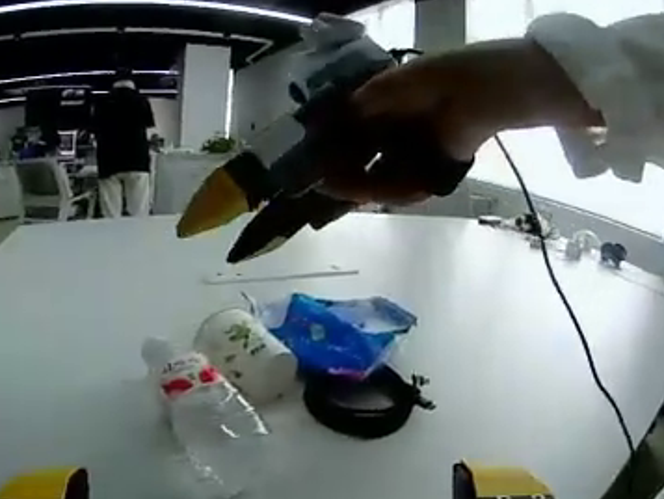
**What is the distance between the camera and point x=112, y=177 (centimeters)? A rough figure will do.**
251 centimetres

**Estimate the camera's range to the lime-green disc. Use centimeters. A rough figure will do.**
Not in this picture

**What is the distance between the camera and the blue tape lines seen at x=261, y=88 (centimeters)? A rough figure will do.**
Can't see any blue tape lines

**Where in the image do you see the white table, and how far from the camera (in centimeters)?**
x=36, y=395, 27 centimetres

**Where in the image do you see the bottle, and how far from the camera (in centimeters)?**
x=203, y=423, 24 centimetres

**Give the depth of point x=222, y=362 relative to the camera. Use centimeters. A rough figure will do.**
33 centimetres

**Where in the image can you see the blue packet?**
x=335, y=332

